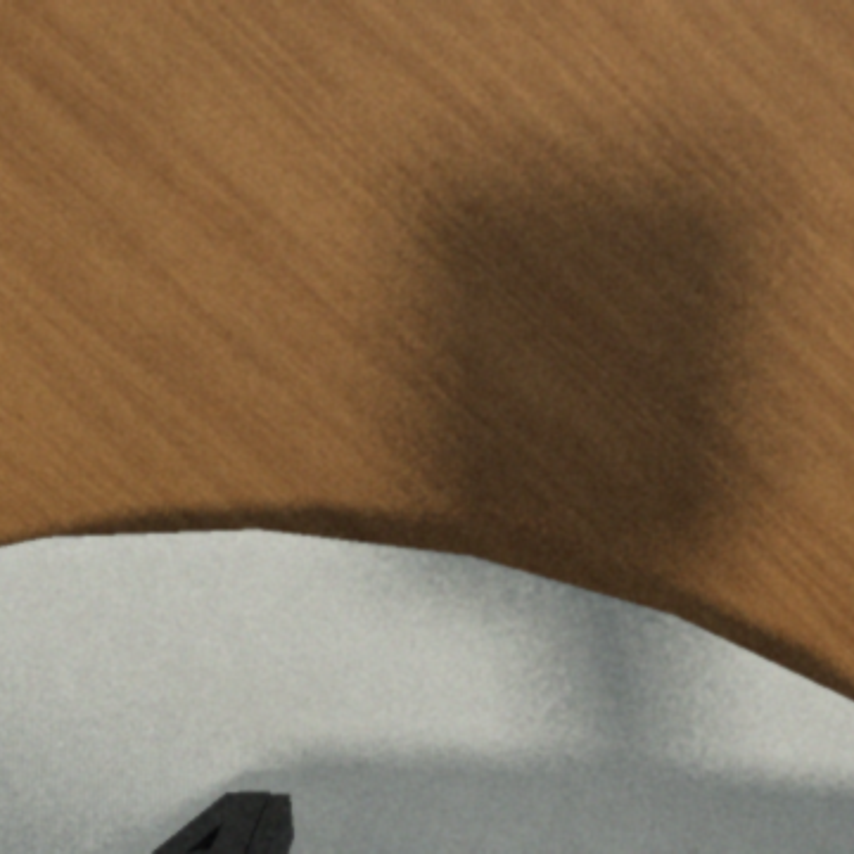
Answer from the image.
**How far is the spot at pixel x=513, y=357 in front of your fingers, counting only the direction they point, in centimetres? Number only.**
1.5

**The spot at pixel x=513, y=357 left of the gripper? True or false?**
true

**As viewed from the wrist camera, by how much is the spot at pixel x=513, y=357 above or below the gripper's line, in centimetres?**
up: 4.6

